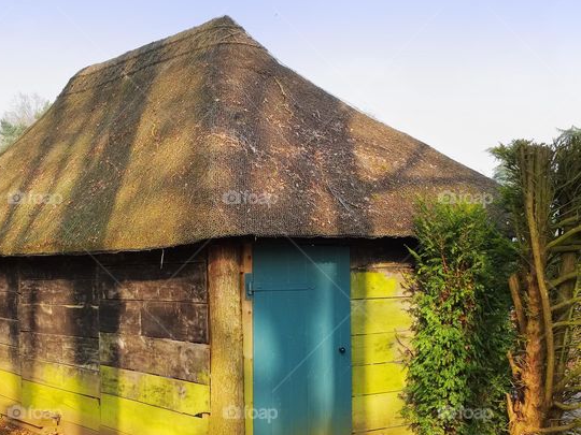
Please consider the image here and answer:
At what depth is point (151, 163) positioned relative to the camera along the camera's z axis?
304 inches

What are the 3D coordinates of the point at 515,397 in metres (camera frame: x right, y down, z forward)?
(2.35, 1.90, 7.41)

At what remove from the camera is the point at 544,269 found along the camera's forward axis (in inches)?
275

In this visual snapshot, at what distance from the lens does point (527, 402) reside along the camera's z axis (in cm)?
699

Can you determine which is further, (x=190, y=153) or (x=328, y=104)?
(x=328, y=104)

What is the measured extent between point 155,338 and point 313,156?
2678mm

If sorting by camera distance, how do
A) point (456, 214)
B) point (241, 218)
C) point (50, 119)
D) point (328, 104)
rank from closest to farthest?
point (241, 218), point (456, 214), point (328, 104), point (50, 119)

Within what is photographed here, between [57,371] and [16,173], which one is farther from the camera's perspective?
[16,173]

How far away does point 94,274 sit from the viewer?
820 cm

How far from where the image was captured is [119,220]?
730 cm

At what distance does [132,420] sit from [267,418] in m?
1.77

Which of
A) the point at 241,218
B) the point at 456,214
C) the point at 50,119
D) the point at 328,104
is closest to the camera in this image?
the point at 241,218

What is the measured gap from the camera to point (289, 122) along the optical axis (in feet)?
27.0

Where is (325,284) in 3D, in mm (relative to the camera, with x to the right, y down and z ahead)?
(365, 716, 7437)

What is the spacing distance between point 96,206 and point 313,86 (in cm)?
351

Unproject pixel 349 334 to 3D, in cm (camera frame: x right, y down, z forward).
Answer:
(63, 129, 760)

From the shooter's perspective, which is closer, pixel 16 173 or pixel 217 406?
pixel 217 406

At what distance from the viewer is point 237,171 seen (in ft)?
22.4

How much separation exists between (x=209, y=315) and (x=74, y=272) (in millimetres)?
2691

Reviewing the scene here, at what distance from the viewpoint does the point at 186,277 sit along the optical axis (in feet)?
23.0

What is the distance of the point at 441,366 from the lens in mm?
7705

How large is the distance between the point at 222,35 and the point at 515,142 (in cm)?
399

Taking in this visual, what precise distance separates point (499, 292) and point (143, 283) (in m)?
3.79
